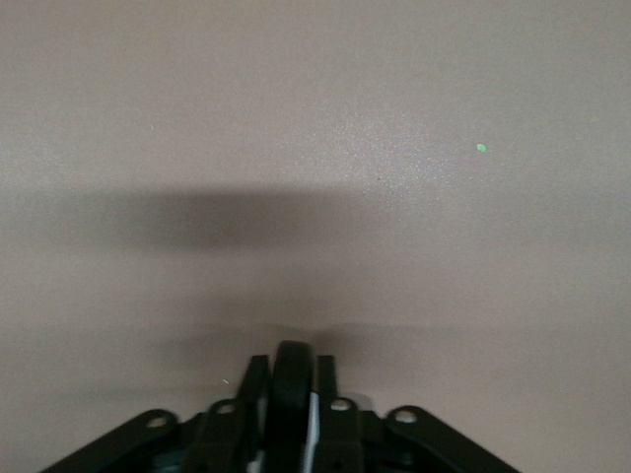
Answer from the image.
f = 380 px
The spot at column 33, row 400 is 0.0 centimetres above the work surface.
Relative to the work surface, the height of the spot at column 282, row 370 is 5.2 centimetres.
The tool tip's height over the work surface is 3.2 centimetres.
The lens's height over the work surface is 18.8 centimetres.
